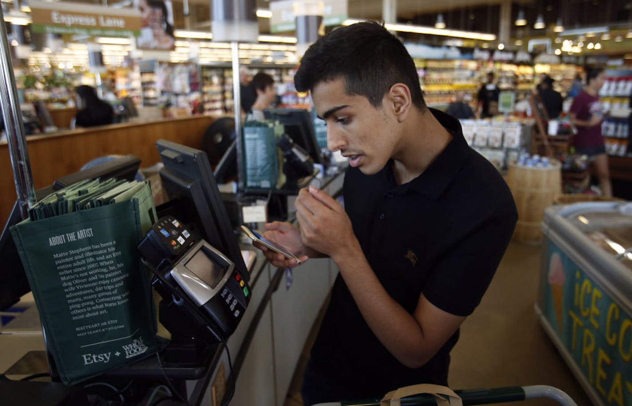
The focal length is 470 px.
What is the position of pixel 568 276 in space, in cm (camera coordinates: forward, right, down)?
(298, 162, 47)

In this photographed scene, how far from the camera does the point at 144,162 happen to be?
6363 millimetres

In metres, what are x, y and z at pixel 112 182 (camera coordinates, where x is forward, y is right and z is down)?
(1.16, -0.51, -0.05)

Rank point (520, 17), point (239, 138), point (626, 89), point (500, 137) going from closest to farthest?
1. point (239, 138)
2. point (500, 137)
3. point (626, 89)
4. point (520, 17)

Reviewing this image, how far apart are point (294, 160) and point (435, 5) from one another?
16.2 meters

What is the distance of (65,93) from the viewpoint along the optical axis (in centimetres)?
1326

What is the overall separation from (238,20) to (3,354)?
6.56 feet

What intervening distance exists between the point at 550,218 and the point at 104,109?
5.51 meters

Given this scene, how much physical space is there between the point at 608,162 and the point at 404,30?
6.62 m

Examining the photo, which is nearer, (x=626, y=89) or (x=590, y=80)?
(x=590, y=80)

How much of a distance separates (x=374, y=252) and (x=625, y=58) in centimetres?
2188

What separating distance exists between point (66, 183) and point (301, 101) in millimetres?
10379

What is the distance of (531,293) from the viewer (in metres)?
4.15

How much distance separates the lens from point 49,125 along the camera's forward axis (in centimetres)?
835

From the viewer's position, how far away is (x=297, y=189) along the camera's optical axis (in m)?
2.80

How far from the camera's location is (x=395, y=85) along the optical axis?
3.63 ft

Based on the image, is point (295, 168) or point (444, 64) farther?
point (444, 64)

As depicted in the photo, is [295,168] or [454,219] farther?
[295,168]

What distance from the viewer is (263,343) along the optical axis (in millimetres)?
2088

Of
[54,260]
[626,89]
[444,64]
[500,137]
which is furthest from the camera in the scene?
[444,64]

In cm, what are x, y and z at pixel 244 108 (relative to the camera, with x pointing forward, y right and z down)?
(683, -105, -139)

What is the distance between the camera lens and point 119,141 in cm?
605

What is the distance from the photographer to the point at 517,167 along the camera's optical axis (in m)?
5.09
